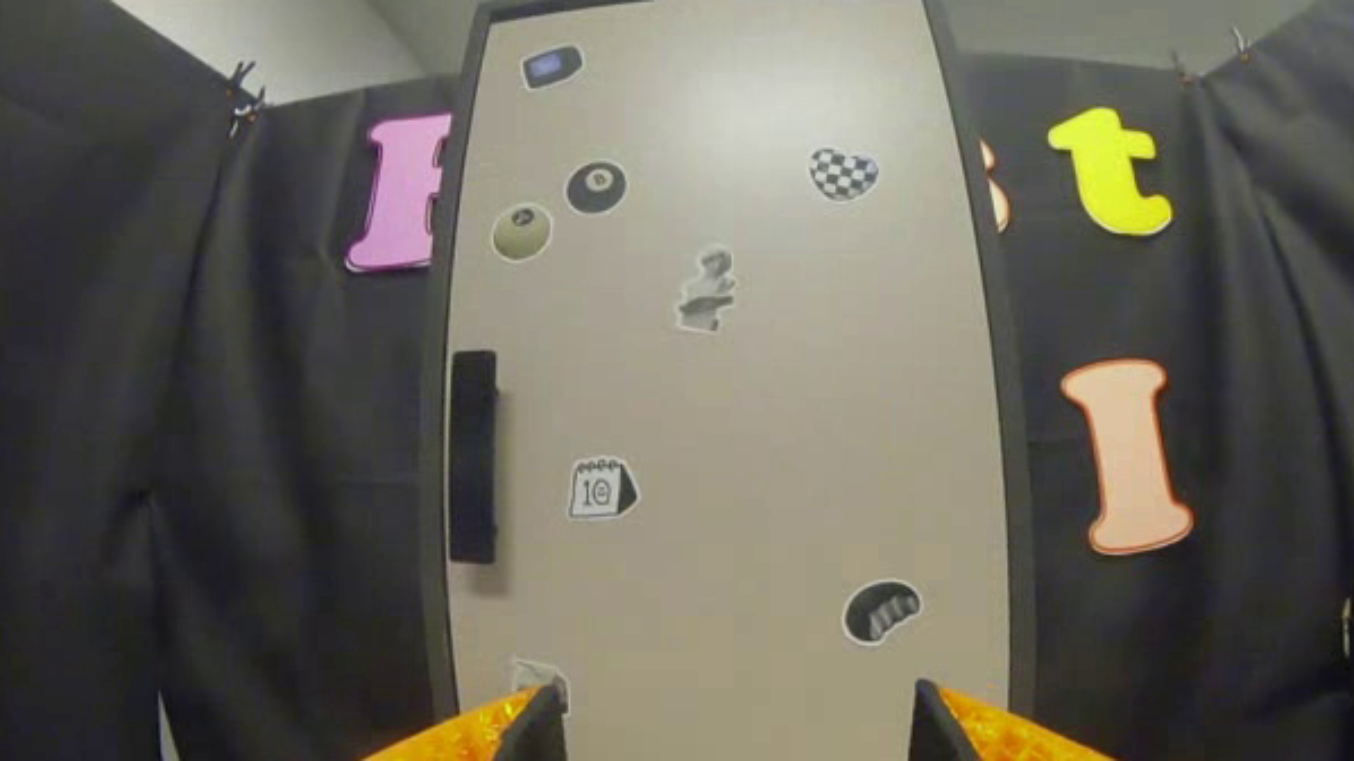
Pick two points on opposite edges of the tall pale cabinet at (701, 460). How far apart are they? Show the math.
Physical size ~ 34.0 cm
Opposite edges: (444, 466), (1008, 454)
Size in pixels = sqrt((1008 - 444)**2 + (466 - 454)**2) = 564 px
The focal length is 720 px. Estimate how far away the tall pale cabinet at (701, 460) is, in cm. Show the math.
Distance from the camera = focal length * physical size / size in pixels = 720 * 34.0 / 564 = 43.4 cm
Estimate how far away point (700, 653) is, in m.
0.407
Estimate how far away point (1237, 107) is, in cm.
91.6
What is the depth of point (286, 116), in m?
1.065
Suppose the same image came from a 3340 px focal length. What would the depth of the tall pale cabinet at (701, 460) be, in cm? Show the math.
Distance from the camera = focal length * physical size / size in pixels = 3340 * 34.0 / 564 = 201.3 cm
